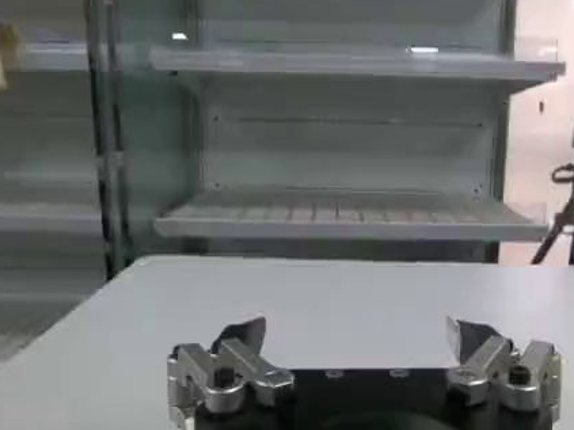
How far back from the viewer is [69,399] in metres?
0.309

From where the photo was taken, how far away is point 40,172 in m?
1.437

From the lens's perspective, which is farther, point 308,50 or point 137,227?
point 308,50

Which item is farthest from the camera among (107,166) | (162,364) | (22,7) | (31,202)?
(22,7)

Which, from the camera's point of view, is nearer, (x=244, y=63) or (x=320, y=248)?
(x=244, y=63)

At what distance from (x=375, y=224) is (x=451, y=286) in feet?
1.730

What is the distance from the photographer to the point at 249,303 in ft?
1.490

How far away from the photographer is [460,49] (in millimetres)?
1282

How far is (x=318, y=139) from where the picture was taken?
1.332 m

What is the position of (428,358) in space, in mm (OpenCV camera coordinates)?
(113, 115, 346)

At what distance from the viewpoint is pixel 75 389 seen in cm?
31.9

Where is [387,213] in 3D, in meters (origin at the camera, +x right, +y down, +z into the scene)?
(0.254, -0.003, 1.107)

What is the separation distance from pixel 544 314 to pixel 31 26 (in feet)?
4.931

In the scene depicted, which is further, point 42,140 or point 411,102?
point 42,140

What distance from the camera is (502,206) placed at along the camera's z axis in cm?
116.6

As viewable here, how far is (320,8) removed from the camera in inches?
50.75

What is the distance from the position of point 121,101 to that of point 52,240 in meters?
0.721

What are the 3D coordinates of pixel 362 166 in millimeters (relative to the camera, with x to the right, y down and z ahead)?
(232, -147, 1336)

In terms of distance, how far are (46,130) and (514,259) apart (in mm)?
1495

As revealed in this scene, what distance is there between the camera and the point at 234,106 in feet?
4.383

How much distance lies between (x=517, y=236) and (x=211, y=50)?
805 millimetres

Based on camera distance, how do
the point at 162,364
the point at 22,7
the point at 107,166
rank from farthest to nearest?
1. the point at 22,7
2. the point at 107,166
3. the point at 162,364

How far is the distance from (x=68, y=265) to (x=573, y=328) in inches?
55.85
